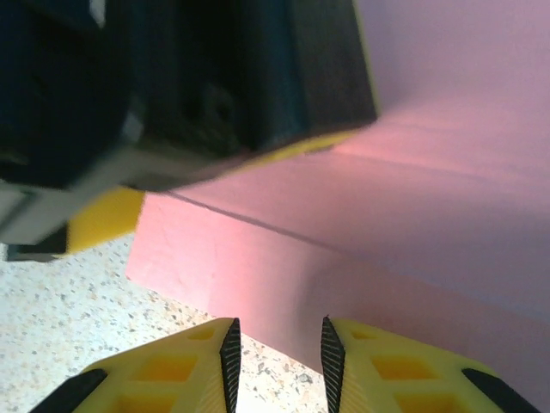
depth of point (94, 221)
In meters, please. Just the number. 0.137
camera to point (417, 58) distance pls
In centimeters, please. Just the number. 10.3
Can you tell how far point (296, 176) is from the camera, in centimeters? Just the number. 11.5
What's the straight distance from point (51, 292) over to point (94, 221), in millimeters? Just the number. 121
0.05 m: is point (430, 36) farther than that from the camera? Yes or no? yes
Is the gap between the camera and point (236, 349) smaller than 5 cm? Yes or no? no
